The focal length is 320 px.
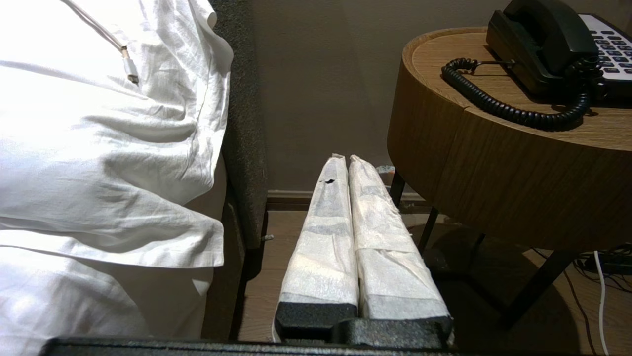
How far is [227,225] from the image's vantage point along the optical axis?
2.009 ft

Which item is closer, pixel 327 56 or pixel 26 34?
pixel 26 34

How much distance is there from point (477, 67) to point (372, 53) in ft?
1.037

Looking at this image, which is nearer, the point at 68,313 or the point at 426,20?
the point at 68,313

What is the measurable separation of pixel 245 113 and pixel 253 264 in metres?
0.464

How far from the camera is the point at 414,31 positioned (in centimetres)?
69.2

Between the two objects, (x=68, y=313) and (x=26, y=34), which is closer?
(x=68, y=313)

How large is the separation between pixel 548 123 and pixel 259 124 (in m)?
0.594

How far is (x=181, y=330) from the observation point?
0.382m

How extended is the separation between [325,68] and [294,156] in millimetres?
284

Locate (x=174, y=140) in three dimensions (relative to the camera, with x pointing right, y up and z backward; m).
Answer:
(-0.164, 0.050, -0.361)

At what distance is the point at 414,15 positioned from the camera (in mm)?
669

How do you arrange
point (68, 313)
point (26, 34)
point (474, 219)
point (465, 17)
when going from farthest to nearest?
point (465, 17) → point (474, 219) → point (26, 34) → point (68, 313)

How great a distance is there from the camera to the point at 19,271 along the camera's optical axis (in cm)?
22.5

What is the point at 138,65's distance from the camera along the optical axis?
0.352 metres

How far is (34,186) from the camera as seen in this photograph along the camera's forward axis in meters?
0.236

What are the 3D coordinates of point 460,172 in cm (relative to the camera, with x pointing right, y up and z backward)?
(18.2, 1.4, -40.5)

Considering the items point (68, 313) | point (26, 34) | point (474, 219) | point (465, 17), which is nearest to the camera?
point (68, 313)

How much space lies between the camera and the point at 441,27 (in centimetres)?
68.2

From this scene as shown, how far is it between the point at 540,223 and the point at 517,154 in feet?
0.343

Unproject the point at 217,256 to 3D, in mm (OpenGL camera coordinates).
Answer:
(-105, -76, -332)

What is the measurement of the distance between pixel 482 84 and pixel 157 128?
0.406 m

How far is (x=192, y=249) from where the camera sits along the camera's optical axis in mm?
304
